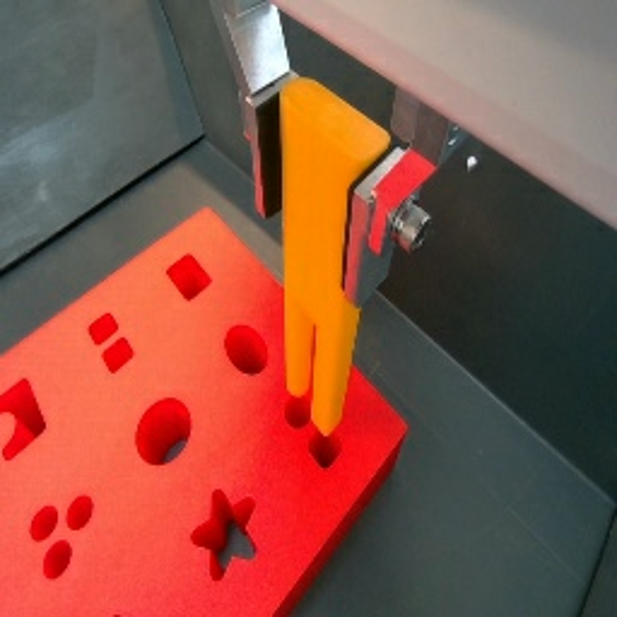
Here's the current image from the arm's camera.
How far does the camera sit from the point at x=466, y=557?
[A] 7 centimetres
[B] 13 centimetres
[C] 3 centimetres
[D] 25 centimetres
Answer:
D
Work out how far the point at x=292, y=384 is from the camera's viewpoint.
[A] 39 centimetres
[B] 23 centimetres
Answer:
B
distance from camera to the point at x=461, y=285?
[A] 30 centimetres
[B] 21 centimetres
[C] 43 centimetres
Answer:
A
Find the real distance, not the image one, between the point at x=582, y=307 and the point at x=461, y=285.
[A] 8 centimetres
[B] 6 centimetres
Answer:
A
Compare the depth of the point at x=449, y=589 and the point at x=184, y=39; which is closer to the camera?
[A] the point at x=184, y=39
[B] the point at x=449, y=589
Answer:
B
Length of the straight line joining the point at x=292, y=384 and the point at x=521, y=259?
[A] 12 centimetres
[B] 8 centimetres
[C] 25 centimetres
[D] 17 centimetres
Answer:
D
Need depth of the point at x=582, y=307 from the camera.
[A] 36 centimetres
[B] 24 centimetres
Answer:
B
